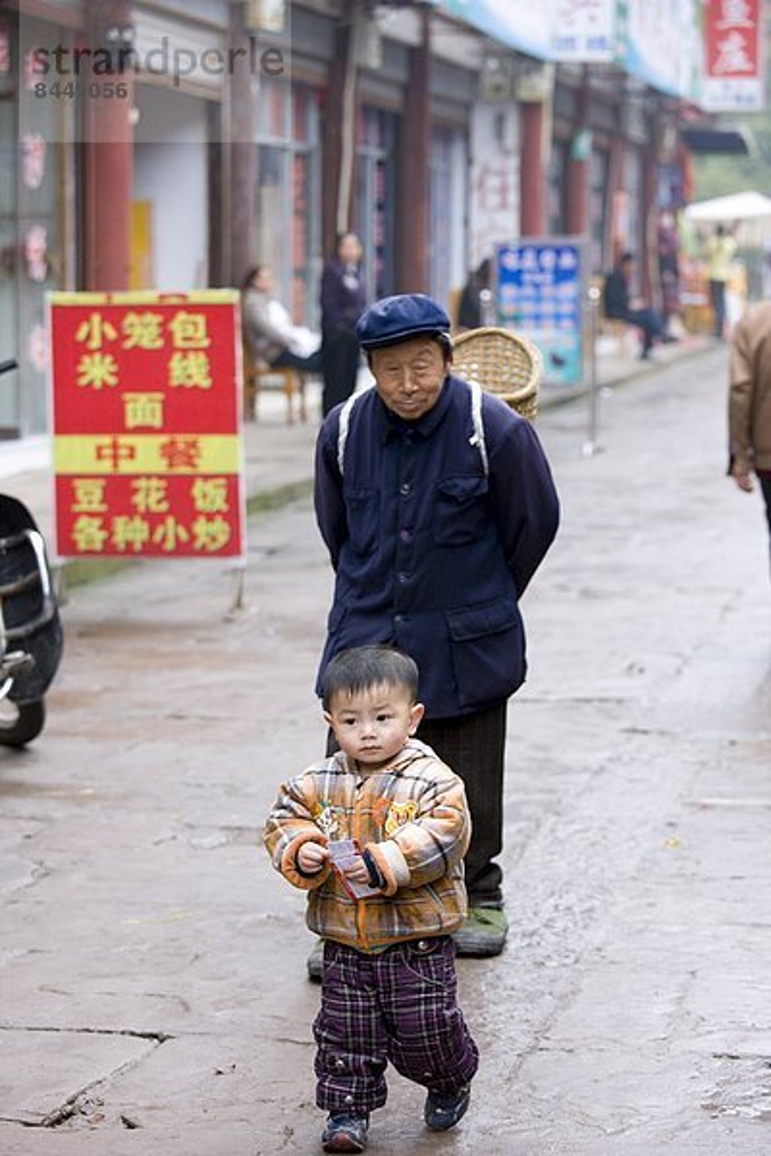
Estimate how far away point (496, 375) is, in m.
7.05
